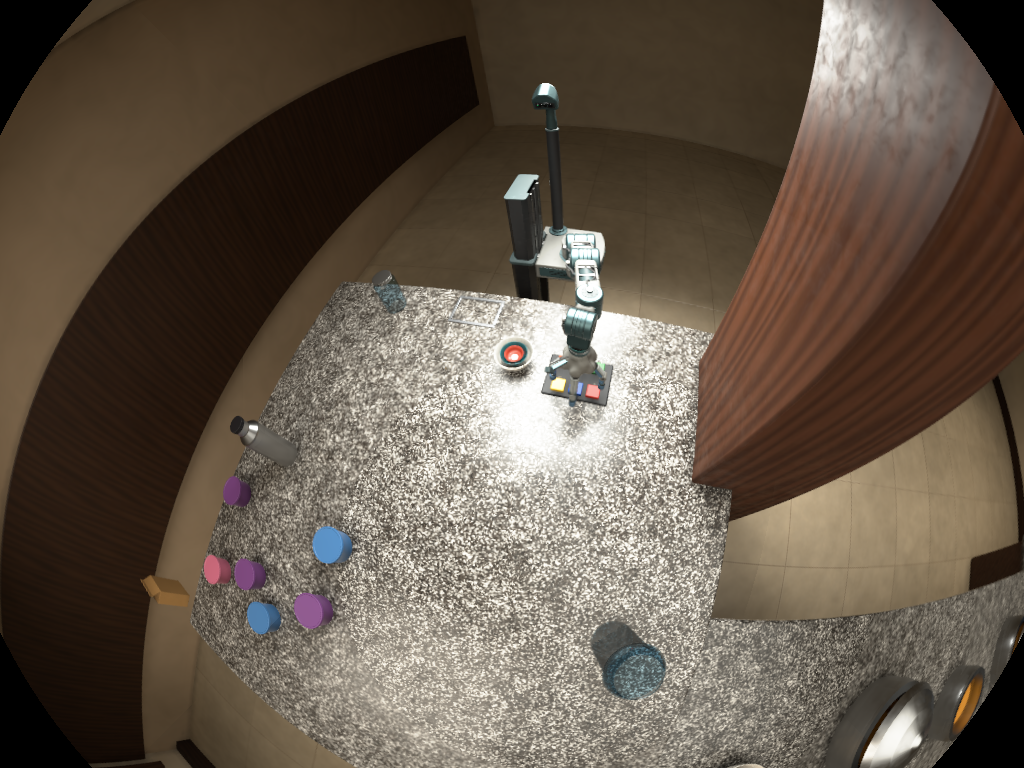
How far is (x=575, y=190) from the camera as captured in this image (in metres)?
3.309

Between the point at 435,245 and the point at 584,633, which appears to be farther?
the point at 435,245

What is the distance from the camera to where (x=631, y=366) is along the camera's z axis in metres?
1.133

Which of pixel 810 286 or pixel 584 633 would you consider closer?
pixel 810 286

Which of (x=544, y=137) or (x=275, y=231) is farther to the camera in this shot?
(x=544, y=137)

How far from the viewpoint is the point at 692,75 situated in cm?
300.8

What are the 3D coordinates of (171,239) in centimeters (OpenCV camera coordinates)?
(-195.9, -83.1, 114.2)

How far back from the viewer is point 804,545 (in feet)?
4.536

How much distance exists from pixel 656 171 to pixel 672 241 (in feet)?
5.105

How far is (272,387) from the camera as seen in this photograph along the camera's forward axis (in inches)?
89.27

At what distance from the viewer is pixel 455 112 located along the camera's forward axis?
3.533 metres

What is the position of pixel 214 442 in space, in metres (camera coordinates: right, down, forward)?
(-2.115, 0.416, 1.767)

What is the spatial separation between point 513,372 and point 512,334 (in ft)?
0.544

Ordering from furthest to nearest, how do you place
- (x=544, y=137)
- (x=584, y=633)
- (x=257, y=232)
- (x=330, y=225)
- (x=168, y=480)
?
1. (x=544, y=137)
2. (x=330, y=225)
3. (x=257, y=232)
4. (x=168, y=480)
5. (x=584, y=633)

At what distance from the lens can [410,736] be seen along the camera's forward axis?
0.602 m

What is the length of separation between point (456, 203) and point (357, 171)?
1.255m

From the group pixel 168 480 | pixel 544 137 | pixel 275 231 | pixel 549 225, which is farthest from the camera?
pixel 544 137

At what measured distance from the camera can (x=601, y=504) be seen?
0.924m

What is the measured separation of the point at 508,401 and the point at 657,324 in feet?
2.082

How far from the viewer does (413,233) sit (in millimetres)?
3247

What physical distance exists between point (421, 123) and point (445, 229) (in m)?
1.447

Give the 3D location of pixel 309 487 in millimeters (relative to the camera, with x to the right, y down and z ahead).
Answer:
(-732, 374, 1053)

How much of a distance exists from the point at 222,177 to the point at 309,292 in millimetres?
1257
